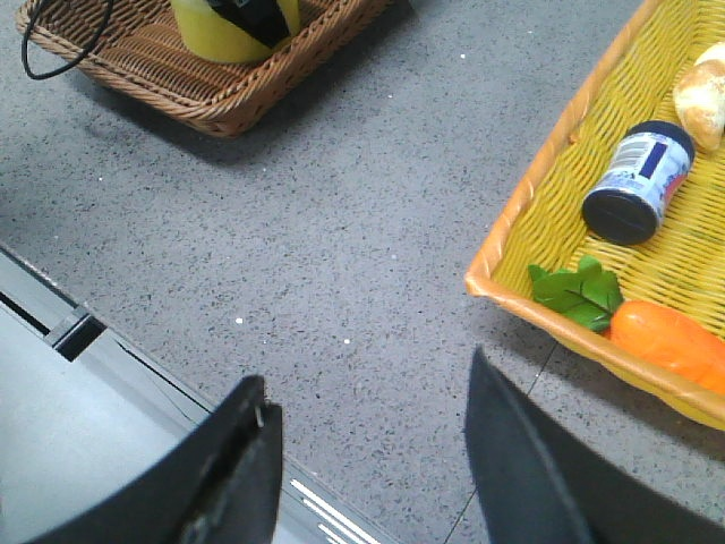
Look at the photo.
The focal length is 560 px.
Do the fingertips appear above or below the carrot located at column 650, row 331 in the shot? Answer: The fingertips appear below the carrot located at column 650, row 331 in the shot.
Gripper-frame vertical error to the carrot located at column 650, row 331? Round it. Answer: The gripper's vertical error to the carrot located at column 650, row 331, expressed in its own frame, is 7 cm down.
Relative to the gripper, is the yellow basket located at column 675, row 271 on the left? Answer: No.
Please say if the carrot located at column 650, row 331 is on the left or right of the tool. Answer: Right, no doubt.
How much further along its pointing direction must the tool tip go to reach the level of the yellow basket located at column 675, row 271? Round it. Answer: 24 cm in the pointing direction.
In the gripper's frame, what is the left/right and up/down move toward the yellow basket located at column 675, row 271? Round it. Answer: You'd move 20 cm to the right and 6 cm down.
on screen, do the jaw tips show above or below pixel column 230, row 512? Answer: The jaw tips appear above pixel column 230, row 512 in the shot.
